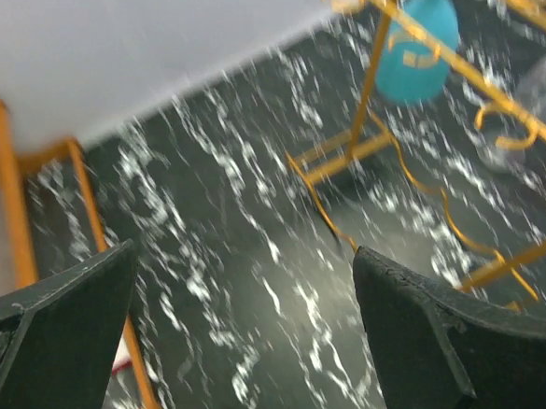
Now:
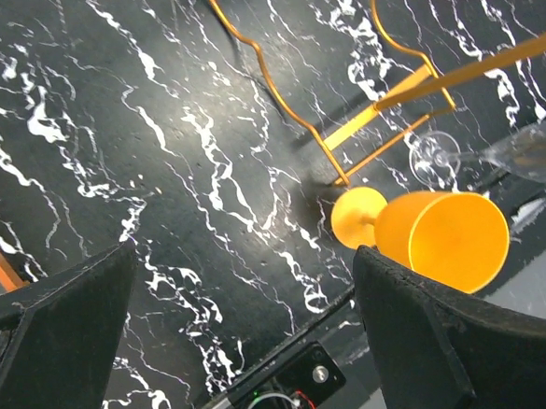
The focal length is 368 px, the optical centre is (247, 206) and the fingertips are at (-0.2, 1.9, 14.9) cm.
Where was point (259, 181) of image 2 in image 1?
[353, 348]
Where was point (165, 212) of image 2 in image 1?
[273, 364]
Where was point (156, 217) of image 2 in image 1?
[264, 367]
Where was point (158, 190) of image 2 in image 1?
[269, 344]
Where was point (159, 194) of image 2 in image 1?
[269, 348]
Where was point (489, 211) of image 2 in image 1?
out of view
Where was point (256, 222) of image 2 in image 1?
[350, 387]
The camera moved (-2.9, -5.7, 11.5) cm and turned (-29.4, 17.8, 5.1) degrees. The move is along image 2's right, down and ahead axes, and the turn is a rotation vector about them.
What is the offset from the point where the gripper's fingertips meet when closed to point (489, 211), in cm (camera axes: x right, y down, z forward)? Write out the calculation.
In image 1: out of view, so can't triangulate
Depth by eye ≈ 28.2 cm
Right of the camera ≈ 18.9 cm
Down from the camera ≈ 0.4 cm
From the fingertips = (right, down, depth) − fingertips = (18.9, 0.4, 28.2) − (-0.2, 1.9, 14.9) = (19.1, -1.5, 13.3) cm
Would closing now pinch that exact spot? no
